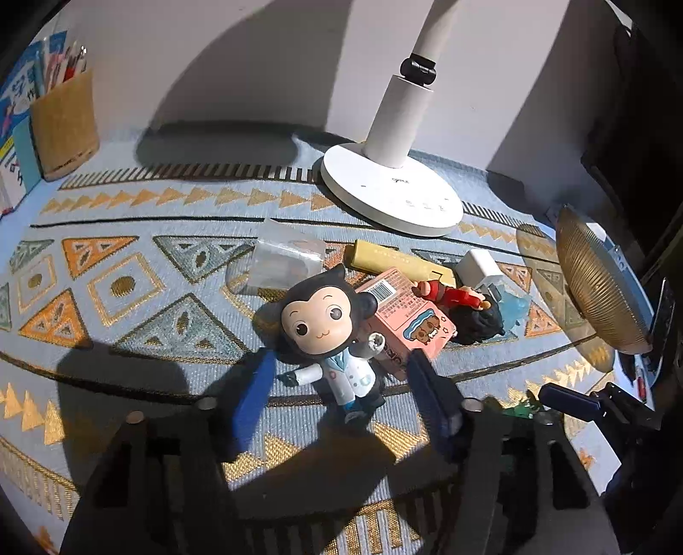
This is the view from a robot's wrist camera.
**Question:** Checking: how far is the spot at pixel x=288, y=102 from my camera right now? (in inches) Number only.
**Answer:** 10.1

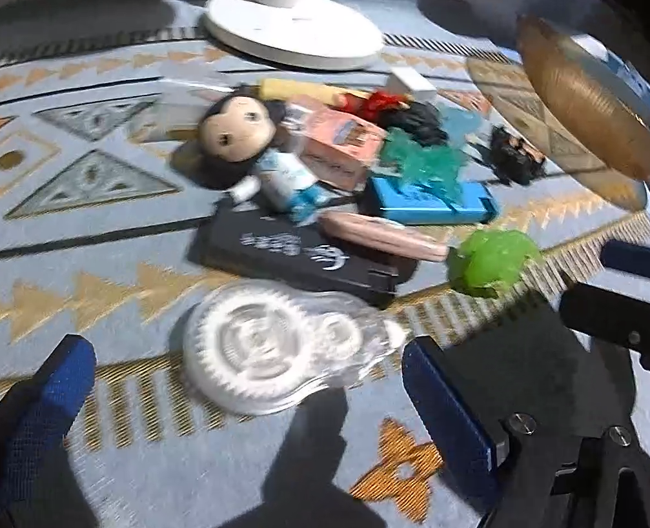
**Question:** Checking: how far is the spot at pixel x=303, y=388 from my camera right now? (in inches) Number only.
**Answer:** 5.0

